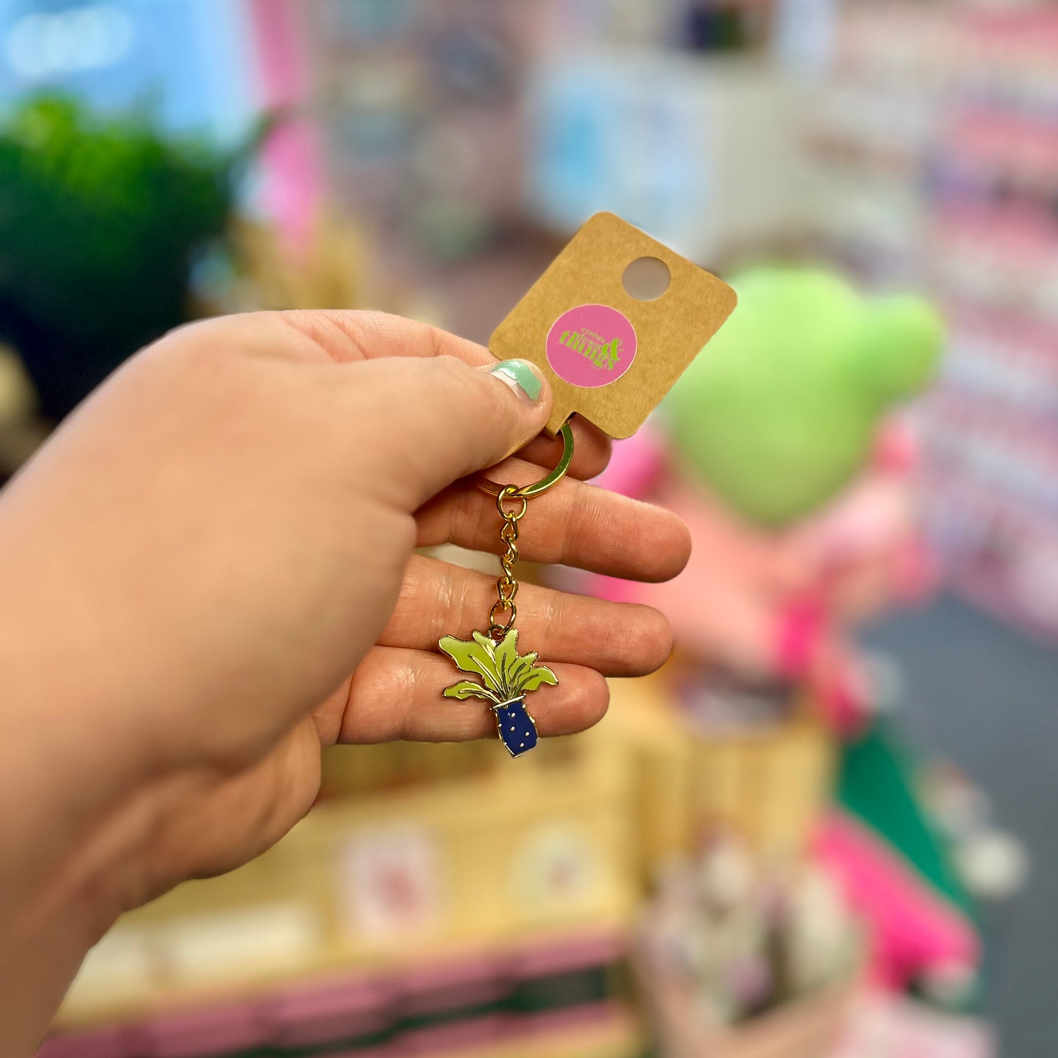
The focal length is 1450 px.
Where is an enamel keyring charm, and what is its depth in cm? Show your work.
Pixel: (501, 632)
Edges: (508, 750), (565, 427)
Size in pixels = sqrt((565 - 508)^2 + (750 - 427)^2) = 328 px
Actual size: about 7.3 cm
Depth = focal length * actual size / size in pixels = 1450 * 7.3 / 328 = 32.3 cm
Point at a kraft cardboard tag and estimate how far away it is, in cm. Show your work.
Pixel: (611, 327)
Edges: (542, 370), (706, 272)
Size in pixels = sqrt((706 - 542)^2 + (370 - 272)^2) = 191 px
Actual size: about 4.2 cm
Depth = focal length * actual size / size in pixels = 1450 * 4.2 / 191 = 31.9 cm
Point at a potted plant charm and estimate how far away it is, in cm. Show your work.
Pixel: (499, 682)
Edges: (472, 638), (535, 744)
Size in pixels = sqrt((535 - 472)^2 + (744 - 638)^2) = 123 px
Actual size: about 2.7 cm
Depth = focal length * actual size / size in pixels = 1450 * 2.7 / 123 = 31.8 cm
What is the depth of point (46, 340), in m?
0.46
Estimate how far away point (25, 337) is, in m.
0.46
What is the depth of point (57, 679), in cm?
26.0
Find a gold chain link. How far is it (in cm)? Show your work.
Pixel: (507, 562)
Edges: (498, 641), (513, 485)
Size in pixels = sqrt((513 - 498)^2 + (641 - 485)^2) = 157 px
Actual size: about 3.5 cm
Depth = focal length * actual size / size in pixels = 1450 * 3.5 / 157 = 32.3 cm
